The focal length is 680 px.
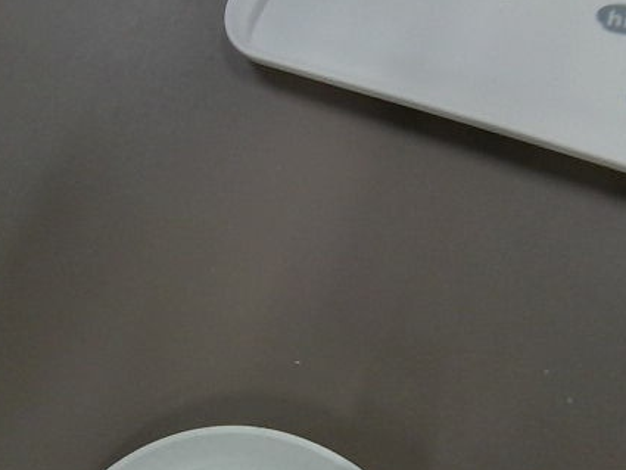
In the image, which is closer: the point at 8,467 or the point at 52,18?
the point at 8,467

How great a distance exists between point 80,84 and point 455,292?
261mm

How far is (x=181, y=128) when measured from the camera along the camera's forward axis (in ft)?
1.260

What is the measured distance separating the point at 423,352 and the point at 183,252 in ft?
0.446

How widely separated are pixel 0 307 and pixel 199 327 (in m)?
0.122

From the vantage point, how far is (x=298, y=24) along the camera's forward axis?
38.5 cm

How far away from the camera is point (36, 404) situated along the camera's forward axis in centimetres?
34.8

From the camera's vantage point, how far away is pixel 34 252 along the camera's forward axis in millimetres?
383

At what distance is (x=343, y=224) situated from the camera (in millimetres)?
332

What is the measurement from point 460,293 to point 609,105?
111 mm

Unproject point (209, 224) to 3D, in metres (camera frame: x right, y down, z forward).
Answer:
(-0.053, -0.005, 0.355)

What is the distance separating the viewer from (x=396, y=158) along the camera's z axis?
1.105ft

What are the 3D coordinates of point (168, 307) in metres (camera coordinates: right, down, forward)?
(-0.073, 0.037, 0.345)

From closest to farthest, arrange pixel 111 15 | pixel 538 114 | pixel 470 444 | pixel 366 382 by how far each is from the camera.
pixel 470 444 → pixel 366 382 → pixel 538 114 → pixel 111 15

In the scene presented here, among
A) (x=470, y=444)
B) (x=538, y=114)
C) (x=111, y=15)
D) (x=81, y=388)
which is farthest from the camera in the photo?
(x=111, y=15)

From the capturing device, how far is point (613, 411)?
266mm

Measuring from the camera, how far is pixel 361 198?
33.5 centimetres

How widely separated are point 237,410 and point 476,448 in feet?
0.360

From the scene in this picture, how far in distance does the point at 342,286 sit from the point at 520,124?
0.113 m

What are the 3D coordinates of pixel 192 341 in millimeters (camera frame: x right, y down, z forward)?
(-59, 52, 334)

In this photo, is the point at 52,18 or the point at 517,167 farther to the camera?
the point at 52,18

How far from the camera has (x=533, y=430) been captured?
273 mm
